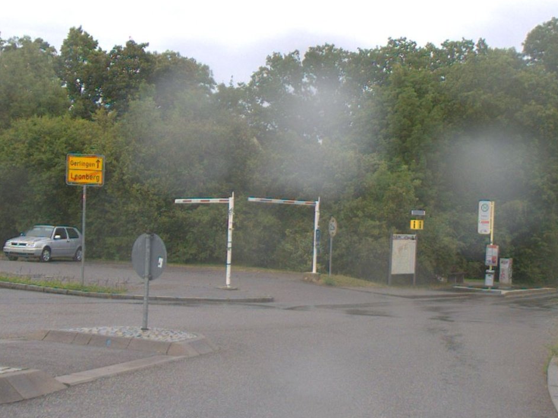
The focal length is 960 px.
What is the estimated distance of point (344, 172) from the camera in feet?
135

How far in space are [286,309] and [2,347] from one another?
1069cm

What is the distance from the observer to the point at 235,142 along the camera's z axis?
1648 inches

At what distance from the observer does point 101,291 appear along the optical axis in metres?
21.5

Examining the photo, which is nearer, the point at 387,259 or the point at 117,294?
the point at 117,294

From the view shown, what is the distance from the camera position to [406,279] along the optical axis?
4053 cm

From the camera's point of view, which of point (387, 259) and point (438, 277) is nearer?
point (387, 259)

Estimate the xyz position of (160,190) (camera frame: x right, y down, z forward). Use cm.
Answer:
(-516, -75, 4152)

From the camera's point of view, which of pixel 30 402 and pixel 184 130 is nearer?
pixel 30 402

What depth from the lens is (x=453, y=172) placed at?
67.1m

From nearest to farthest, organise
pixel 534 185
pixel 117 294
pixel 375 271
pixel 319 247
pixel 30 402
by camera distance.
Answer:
1. pixel 30 402
2. pixel 117 294
3. pixel 319 247
4. pixel 375 271
5. pixel 534 185

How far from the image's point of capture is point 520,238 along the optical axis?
59223 mm

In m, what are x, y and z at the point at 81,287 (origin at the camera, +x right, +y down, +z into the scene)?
(-4.46, 1.70, 21.50)

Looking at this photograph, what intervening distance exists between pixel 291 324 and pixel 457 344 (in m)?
2.95

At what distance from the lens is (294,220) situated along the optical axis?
41.2 metres

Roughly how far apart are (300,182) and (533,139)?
24.5 metres

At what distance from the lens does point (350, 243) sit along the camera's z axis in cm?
3933

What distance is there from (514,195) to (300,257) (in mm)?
24112

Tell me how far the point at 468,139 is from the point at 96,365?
53977 mm

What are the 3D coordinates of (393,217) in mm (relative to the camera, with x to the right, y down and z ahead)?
(4892, 359, 41498)

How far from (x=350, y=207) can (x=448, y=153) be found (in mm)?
30261

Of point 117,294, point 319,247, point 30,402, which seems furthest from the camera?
point 319,247

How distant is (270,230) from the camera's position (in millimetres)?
41045
